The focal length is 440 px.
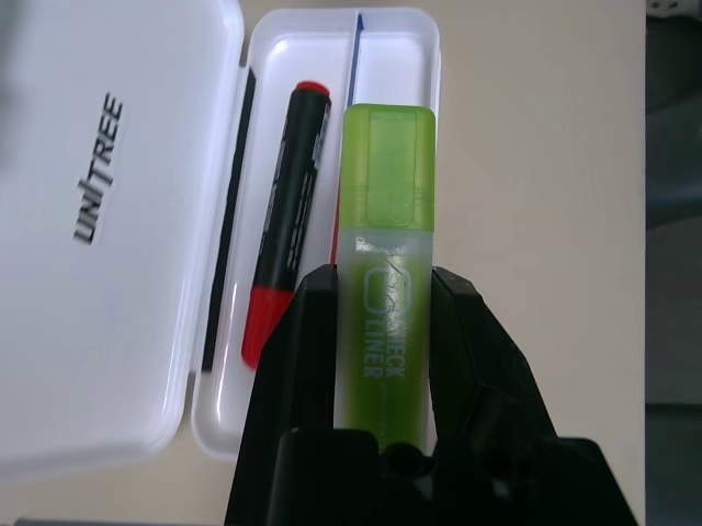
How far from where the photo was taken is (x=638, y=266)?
0.16m

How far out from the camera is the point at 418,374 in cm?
10.8

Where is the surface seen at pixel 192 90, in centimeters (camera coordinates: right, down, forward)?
(-6.4, -7.2, 17.6)

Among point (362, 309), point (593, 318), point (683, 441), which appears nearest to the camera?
point (362, 309)

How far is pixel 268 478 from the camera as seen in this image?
63 millimetres

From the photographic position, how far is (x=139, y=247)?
6.19 inches

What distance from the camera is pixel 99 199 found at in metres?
0.15

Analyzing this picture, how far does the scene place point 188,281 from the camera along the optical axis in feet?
0.56

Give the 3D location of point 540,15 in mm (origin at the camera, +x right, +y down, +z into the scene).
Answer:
(84, -111, 190)

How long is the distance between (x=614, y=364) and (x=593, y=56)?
0.13 m

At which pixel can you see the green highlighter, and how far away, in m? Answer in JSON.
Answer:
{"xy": [385, 274], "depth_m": 0.107}

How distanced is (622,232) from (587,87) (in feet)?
0.21

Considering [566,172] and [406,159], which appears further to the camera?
[566,172]

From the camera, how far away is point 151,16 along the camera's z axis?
6.37 inches

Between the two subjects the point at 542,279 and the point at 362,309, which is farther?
the point at 542,279

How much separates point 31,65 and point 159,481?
15.1cm

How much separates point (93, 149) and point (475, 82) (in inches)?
6.02

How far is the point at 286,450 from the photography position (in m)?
0.06
